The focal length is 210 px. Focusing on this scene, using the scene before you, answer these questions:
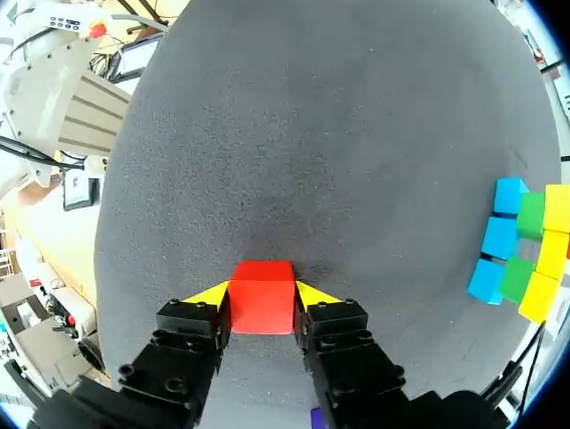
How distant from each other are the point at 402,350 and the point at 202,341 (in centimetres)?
14.9

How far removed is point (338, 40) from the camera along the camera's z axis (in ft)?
0.343

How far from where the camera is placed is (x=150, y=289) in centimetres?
12.1

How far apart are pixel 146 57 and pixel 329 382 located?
2.959ft

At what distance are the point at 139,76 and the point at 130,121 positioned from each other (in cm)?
70.8

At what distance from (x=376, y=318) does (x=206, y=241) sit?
0.119 meters

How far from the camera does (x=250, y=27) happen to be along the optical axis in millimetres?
104

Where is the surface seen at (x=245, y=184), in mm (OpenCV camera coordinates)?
(-21, -16, 113)

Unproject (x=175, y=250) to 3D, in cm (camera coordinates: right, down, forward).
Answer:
(-6.7, 2.3, 11.7)

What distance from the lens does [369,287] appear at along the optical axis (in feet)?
0.386

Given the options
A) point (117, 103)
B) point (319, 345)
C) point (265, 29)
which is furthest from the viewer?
point (117, 103)

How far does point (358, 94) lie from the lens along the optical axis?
108 millimetres

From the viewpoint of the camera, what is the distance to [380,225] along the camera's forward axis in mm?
114

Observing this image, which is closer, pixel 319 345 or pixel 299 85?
pixel 319 345

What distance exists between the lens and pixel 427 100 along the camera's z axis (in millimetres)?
107

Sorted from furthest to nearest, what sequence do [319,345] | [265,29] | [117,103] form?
[117,103], [265,29], [319,345]

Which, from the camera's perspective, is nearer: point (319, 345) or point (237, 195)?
point (319, 345)

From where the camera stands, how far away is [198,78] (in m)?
0.108

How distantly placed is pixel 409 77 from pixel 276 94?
9.5cm

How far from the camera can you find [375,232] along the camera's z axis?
11.5 centimetres

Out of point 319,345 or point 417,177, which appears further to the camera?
point 417,177

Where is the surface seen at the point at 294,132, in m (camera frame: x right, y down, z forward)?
(0.005, -0.045, 0.111)

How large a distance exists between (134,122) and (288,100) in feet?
0.350
